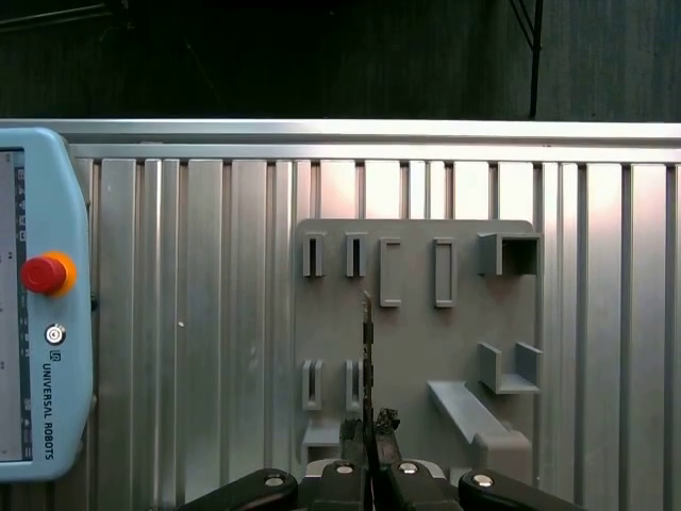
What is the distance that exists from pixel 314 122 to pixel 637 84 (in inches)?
50.48

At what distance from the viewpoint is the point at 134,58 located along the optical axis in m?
1.212

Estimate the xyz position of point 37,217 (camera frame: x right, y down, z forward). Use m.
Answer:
(-0.246, -0.035, 0.340)

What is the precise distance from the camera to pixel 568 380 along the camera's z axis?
0.371m

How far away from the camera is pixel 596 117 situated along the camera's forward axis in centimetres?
120.9

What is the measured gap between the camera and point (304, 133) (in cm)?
37.2

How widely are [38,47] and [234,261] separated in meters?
1.313

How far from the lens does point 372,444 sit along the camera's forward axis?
140 mm

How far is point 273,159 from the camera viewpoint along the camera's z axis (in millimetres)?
375

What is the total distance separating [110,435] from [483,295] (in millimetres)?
355

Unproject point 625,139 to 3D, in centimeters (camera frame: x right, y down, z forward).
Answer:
(25.4, -10.8, 37.1)

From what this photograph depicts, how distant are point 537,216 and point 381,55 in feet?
3.226

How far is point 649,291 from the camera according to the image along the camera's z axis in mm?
371

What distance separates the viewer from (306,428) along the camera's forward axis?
369 millimetres

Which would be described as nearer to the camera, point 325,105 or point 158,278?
point 158,278

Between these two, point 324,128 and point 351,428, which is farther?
point 324,128

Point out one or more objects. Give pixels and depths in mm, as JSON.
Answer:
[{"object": "pale blue teach pendant", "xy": [31, 350], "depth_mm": 342}, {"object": "ribbed metal table", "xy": [213, 319], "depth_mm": 374}, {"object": "grey fixture plate", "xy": [426, 350], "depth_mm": 366}]
